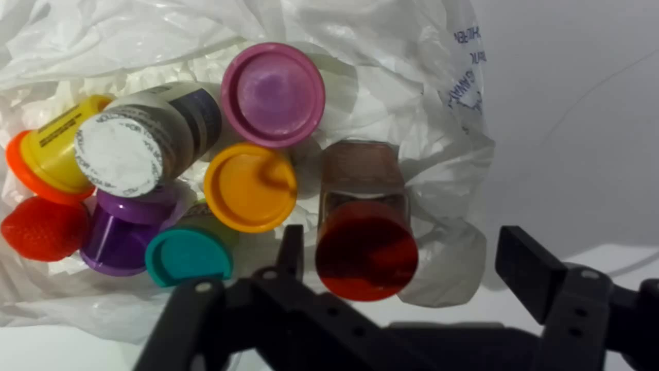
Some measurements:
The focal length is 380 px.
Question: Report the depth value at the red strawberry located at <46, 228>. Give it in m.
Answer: Approx. 0.234 m

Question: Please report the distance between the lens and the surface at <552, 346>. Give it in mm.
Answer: Approx. 79 mm

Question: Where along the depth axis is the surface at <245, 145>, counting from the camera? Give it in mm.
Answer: Approx. 193 mm

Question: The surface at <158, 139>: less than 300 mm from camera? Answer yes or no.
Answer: Yes

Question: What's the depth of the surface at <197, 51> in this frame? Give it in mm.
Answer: Approx. 205 mm

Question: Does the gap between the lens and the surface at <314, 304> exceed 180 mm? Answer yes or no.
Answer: No

